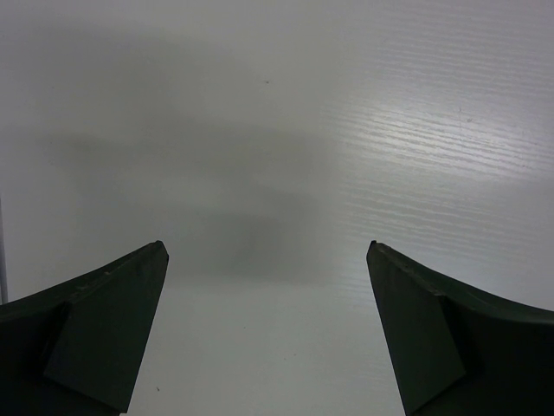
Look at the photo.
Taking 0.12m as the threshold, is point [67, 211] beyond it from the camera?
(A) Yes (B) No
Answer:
(A) Yes
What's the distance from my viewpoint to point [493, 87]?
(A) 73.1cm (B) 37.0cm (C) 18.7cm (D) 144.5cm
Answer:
(C) 18.7cm
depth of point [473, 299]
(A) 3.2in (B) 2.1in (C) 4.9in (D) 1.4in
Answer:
(A) 3.2in
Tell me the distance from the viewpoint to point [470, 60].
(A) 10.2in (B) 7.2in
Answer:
(B) 7.2in
